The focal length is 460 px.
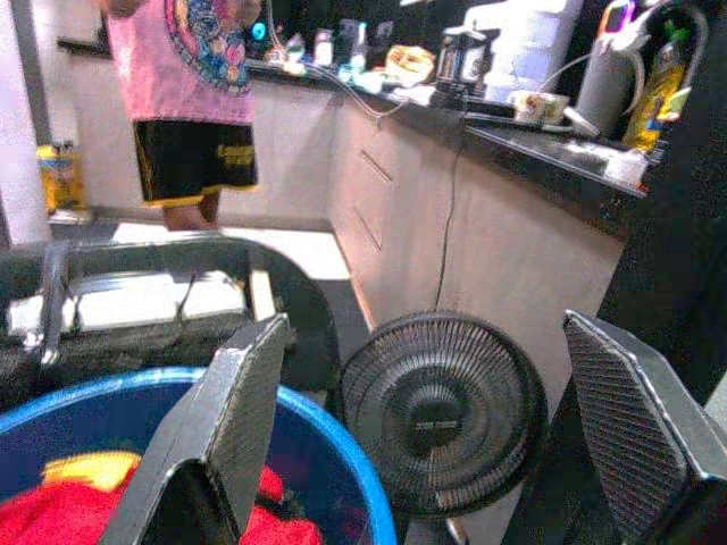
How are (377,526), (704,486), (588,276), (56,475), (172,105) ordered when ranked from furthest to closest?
(172,105)
(588,276)
(56,475)
(377,526)
(704,486)

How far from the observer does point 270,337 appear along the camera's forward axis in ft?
0.32

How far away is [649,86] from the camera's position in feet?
3.69

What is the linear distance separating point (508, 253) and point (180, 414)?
764 millimetres

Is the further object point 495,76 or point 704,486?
point 495,76

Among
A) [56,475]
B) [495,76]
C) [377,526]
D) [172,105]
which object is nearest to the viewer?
[377,526]

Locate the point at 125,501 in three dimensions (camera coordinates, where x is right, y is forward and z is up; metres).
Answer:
(-0.034, 0.064, -0.032)

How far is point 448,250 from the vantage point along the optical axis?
1.00 meters

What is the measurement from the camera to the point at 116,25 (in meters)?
1.16

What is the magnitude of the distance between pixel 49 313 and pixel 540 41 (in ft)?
4.65

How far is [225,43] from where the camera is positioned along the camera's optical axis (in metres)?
1.20

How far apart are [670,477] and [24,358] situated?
0.43m

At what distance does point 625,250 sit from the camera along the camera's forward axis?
49.3cm

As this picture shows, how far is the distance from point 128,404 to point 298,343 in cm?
19.0

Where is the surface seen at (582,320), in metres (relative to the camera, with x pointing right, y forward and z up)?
(0.047, 0.101, -0.011)

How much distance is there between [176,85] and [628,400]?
1.30 meters

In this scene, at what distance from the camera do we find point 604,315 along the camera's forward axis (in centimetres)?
51.2

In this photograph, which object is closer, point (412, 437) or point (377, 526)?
point (377, 526)

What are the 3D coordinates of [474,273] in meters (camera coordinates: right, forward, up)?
(0.205, 0.898, -0.004)

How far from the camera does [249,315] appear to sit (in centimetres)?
46.1

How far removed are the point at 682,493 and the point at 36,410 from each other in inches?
16.66

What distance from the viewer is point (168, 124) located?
1183 millimetres
